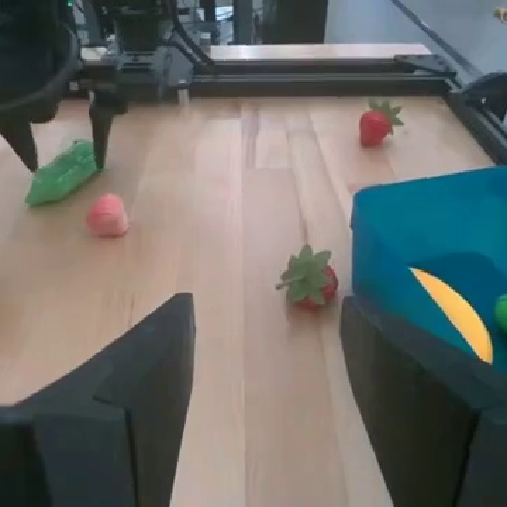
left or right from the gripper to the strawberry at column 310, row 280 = Right.
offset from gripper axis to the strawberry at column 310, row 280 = Right by 4.5 cm, down by 6.5 cm.
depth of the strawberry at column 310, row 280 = 29.3 cm.
